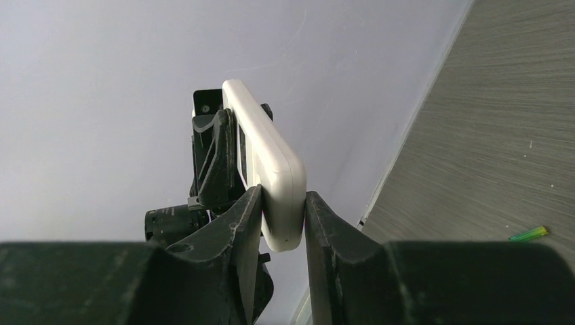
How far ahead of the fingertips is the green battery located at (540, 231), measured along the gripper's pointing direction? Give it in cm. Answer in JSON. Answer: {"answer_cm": 7.9}
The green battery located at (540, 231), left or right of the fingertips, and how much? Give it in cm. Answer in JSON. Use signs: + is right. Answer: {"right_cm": 30.7}
